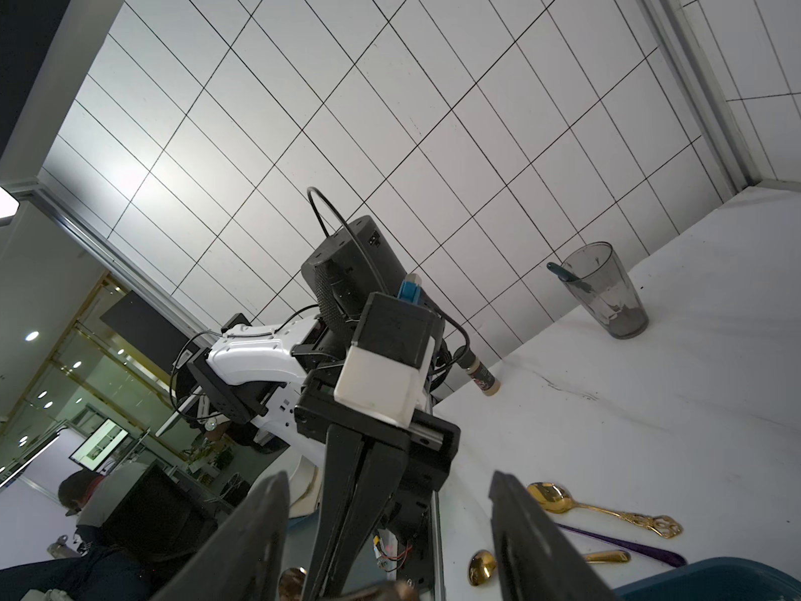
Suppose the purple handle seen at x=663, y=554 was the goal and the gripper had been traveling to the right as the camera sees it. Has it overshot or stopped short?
stopped short

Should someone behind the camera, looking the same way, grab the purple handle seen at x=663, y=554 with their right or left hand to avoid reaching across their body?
right

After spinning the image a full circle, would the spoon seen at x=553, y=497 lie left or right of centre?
right

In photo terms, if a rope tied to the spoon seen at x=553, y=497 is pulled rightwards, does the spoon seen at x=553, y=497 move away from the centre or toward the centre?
away from the centre

